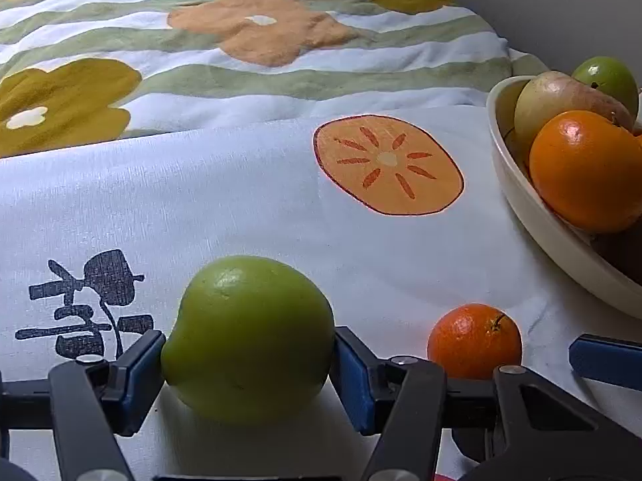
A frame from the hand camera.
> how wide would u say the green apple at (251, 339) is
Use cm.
4.4
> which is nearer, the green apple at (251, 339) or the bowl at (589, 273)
green apple
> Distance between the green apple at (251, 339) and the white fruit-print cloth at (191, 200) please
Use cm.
11.4
